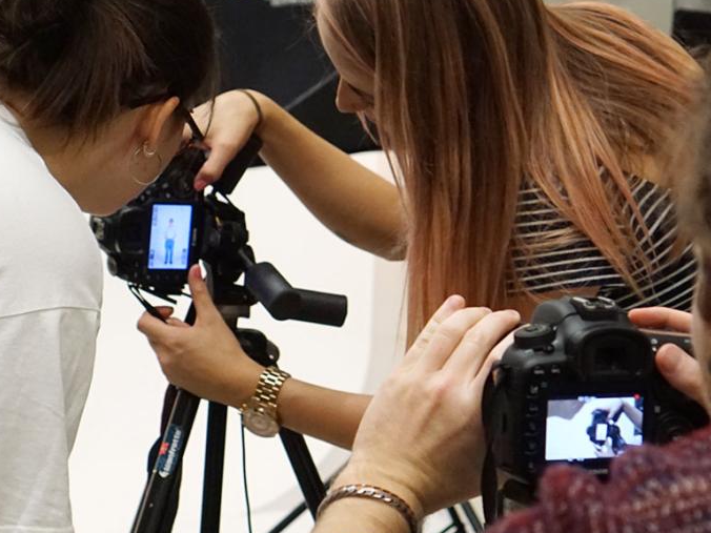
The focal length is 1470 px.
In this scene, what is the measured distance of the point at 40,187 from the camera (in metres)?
1.22

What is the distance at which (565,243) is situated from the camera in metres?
1.47

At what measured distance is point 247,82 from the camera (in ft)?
7.59

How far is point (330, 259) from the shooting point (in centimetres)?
308

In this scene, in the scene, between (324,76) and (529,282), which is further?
(324,76)

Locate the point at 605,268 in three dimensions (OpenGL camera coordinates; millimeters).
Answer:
(249, -2, -1469)

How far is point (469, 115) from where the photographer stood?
4.93 ft

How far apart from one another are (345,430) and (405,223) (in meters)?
0.25

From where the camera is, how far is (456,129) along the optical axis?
1.50m

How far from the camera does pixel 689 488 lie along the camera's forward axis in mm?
677

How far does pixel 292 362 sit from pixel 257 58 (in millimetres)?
957

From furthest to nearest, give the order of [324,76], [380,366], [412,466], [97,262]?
1. [380,366]
2. [324,76]
3. [97,262]
4. [412,466]

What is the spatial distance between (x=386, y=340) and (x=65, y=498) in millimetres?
1914

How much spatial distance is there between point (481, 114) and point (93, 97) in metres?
0.41

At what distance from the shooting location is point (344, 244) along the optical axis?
3059 millimetres

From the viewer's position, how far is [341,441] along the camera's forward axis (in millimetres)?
1700

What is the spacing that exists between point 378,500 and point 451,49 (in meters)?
0.67

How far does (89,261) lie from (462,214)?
1.38 ft

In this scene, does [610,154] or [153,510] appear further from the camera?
[153,510]

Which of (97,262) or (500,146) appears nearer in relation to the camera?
(97,262)

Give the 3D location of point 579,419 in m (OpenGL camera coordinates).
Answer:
(0.15, -0.10, -0.97)

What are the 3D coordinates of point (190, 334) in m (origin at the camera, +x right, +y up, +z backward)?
(-0.19, -0.08, -1.70)

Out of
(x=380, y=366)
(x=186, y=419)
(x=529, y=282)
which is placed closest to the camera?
(x=529, y=282)
